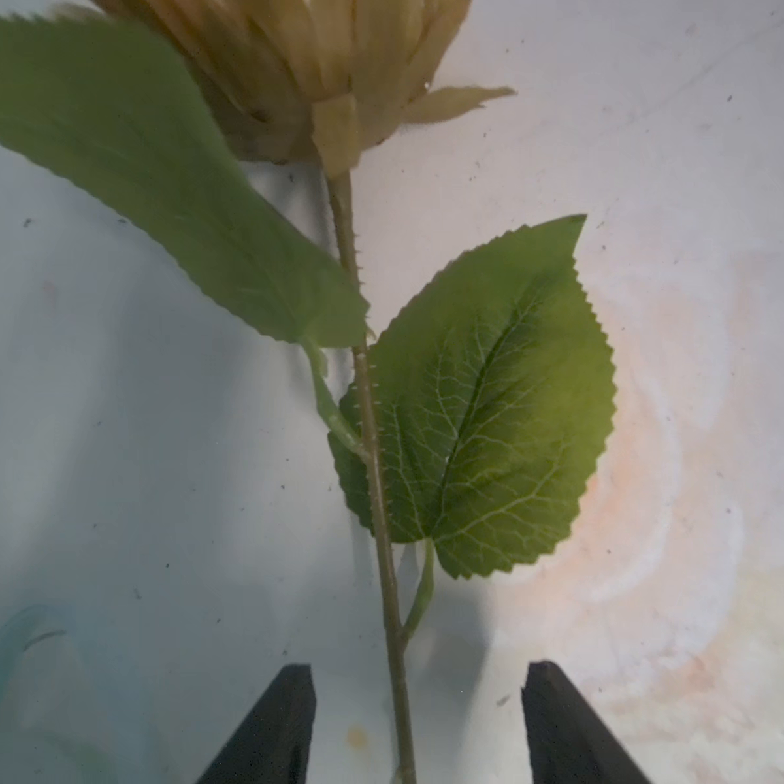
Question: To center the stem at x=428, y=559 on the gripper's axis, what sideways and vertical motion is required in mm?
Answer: right: 3, then up: 3

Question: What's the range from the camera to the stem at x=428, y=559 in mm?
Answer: 119

